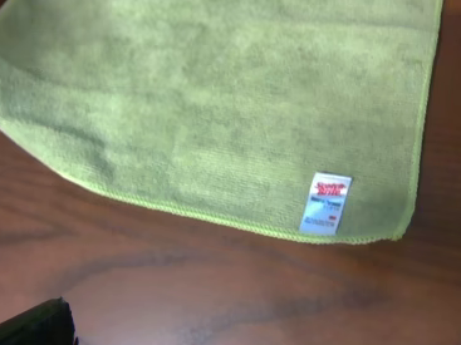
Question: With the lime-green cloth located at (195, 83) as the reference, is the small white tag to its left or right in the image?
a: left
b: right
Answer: b

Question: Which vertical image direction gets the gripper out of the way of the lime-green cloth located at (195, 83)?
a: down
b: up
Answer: a

